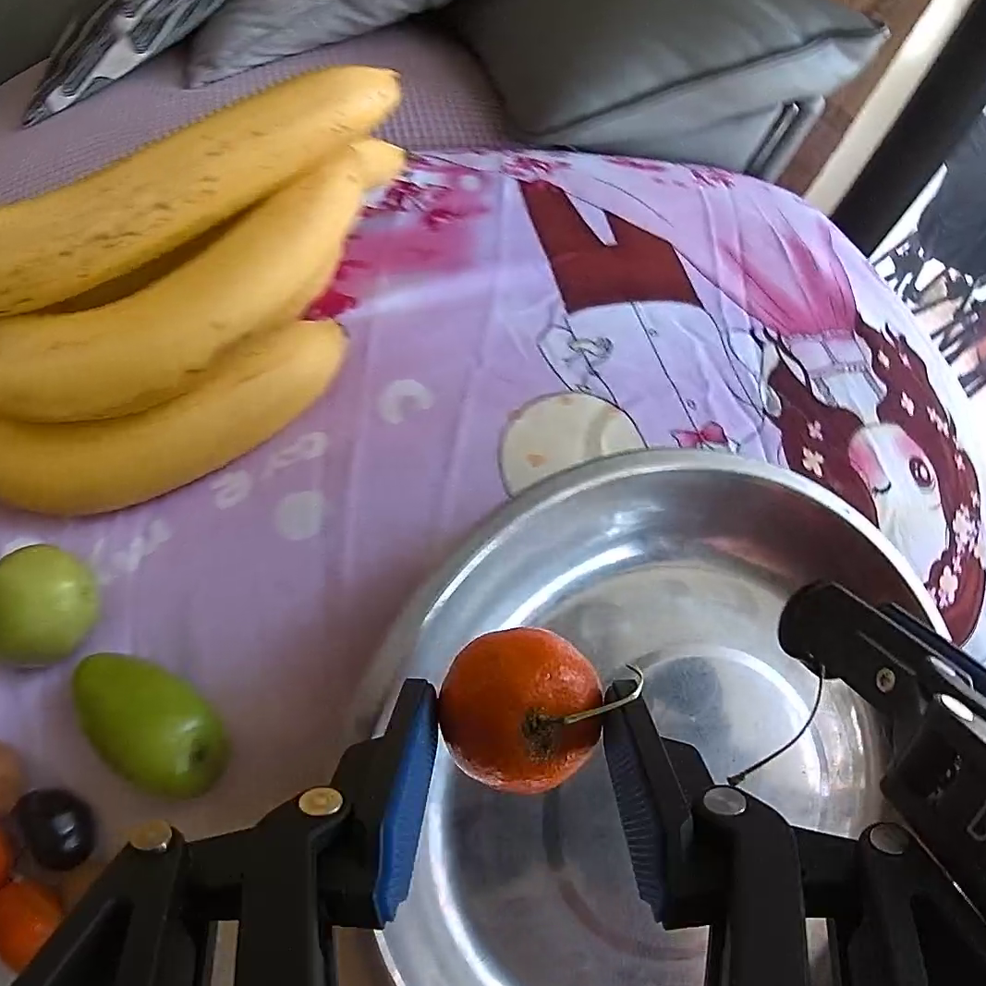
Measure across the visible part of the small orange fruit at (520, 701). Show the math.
Physical size: about 3.6 cm
Edge pixels: (511, 792), (529, 627)
Apparent size = sqrt((529 - 511)^2 + (792 - 627)^2) = 166 px
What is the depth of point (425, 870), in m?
0.143
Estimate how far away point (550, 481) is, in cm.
16.9
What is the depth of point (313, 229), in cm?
15.9
